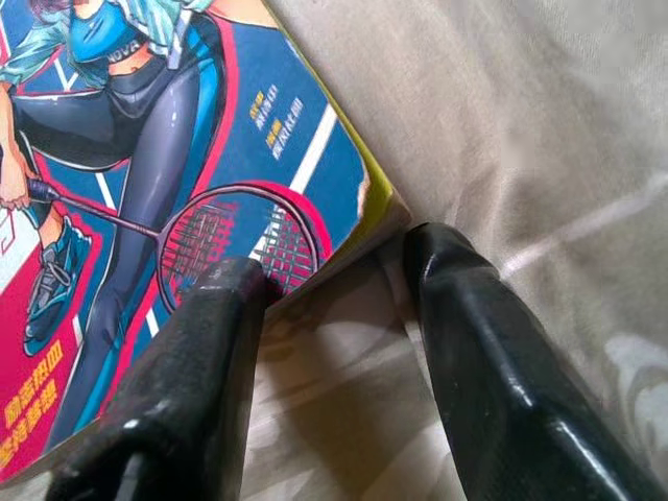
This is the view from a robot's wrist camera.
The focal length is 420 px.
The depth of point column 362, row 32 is one hundred seven millimetres.
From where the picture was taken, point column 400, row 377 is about ninety-three millimetres away.
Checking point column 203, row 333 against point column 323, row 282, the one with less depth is point column 203, row 333.
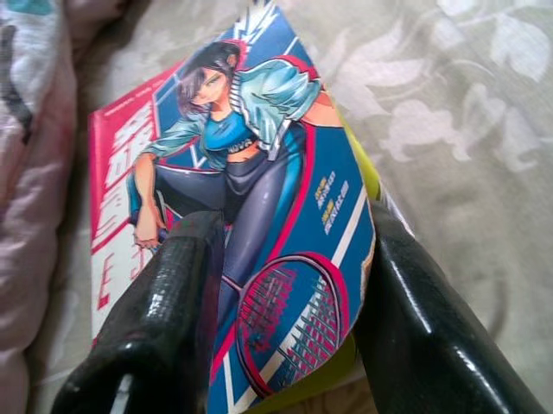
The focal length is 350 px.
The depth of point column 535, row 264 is one hundred six millimetres.
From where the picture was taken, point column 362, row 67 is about one hundred sixty-two millimetres away.
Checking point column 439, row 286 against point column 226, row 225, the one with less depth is point column 439, row 286.
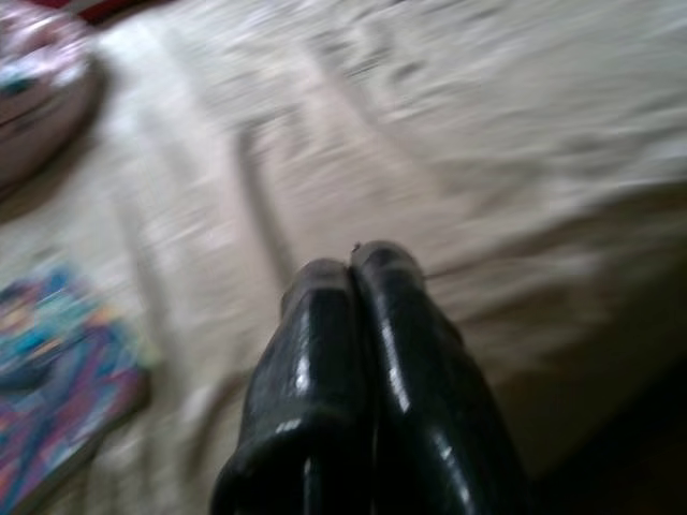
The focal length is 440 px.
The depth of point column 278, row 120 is four hundred seventy-eight millimetres.
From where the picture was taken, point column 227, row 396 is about two hundred sixty-three millimetres away.
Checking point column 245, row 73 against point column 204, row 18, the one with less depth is point column 245, row 73.
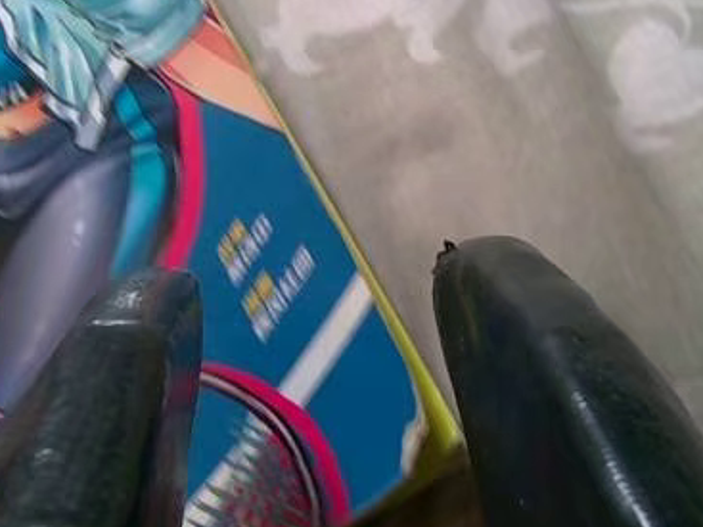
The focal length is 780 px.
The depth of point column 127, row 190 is one hundred thirty-two millimetres.
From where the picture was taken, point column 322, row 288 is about one hundred eighteen millimetres away.
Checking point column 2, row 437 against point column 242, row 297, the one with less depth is point column 2, row 437.
